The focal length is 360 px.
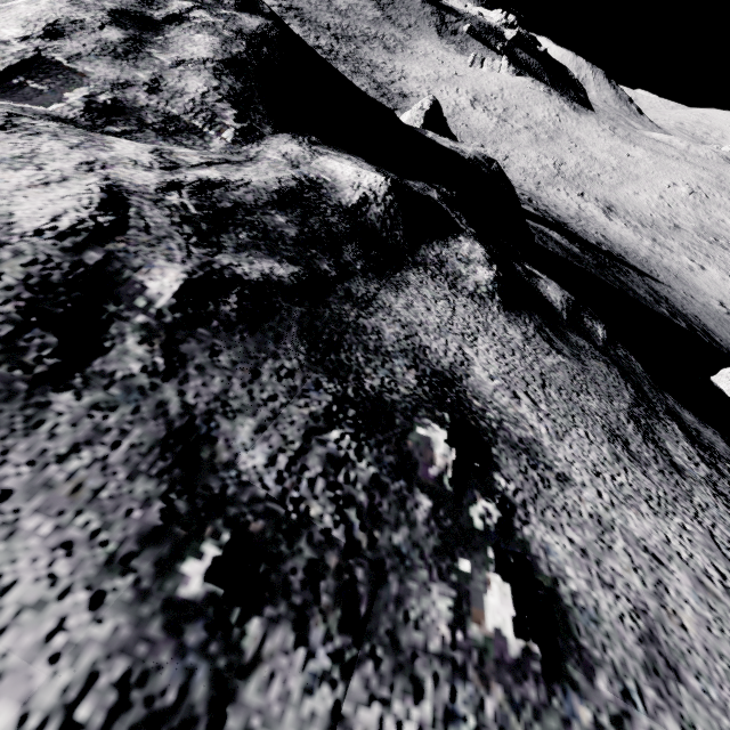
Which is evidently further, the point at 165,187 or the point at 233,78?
the point at 233,78

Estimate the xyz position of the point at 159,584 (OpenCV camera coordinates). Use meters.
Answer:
(-0.48, 0.51, 0.85)

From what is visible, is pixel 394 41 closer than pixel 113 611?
No

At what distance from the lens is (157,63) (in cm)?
323

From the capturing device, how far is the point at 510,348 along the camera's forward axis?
244 cm

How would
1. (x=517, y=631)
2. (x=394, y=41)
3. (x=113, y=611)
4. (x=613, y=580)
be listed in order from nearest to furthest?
(x=113, y=611)
(x=517, y=631)
(x=613, y=580)
(x=394, y=41)

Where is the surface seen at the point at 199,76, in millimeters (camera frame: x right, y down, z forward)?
(-1493, -2591, 3283)

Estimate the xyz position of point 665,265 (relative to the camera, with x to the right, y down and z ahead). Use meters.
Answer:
(21.07, -7.00, 25.59)

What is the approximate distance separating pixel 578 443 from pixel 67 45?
4.80m

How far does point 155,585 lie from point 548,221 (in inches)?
930

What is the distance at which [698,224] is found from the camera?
37406 millimetres

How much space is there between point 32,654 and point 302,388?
0.98 metres

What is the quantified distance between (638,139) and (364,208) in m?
76.1

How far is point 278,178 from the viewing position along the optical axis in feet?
8.69

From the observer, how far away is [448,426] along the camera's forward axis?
63.2 inches

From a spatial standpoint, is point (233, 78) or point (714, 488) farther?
point (233, 78)

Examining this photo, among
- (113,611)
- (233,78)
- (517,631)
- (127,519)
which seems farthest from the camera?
(233,78)

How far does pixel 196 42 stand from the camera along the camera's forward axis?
3.56 m

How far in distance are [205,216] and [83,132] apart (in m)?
1.03

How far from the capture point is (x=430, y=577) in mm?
1132

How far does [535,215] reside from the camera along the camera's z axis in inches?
800

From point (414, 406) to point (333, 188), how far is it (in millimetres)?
2137

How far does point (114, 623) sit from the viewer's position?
2.54 ft
